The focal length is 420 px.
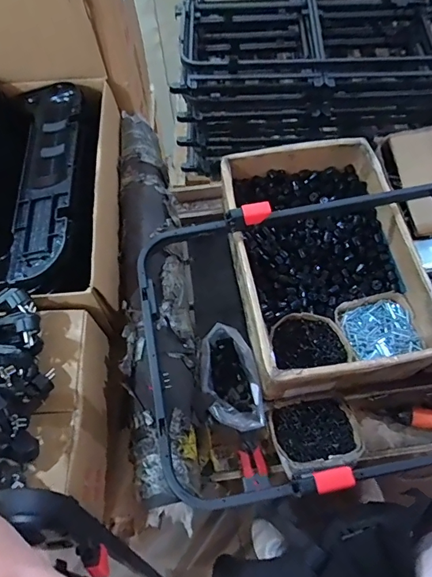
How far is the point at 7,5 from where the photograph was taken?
31.15 inches

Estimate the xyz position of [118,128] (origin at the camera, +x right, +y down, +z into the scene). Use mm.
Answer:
(-229, -375, 973)

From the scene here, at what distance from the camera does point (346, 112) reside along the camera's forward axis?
2015 millimetres

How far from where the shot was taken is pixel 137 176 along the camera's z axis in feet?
3.029

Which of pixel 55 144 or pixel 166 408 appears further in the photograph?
pixel 55 144

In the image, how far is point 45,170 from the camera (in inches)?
33.33

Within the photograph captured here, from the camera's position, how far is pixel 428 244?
93.7 cm

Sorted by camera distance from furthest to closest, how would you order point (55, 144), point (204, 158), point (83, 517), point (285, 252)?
point (204, 158), point (285, 252), point (55, 144), point (83, 517)

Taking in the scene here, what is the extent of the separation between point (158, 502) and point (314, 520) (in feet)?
0.875

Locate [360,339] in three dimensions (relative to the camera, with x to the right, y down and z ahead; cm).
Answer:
(29.8, 10.4, 86.8)

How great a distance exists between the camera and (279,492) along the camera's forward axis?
601 millimetres

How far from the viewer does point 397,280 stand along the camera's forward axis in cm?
90.2

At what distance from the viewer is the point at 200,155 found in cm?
184.9

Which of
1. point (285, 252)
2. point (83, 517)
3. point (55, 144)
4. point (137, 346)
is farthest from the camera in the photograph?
point (285, 252)

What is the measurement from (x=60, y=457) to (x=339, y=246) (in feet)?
2.288

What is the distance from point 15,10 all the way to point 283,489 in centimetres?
97.7

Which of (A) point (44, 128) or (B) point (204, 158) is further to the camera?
(B) point (204, 158)

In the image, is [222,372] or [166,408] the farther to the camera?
[222,372]

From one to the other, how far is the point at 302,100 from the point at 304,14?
496mm

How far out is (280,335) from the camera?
2.885ft

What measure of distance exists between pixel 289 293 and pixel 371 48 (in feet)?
6.864

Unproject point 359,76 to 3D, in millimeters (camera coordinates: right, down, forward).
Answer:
(610, -902, 1791)

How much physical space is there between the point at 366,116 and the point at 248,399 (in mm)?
1654
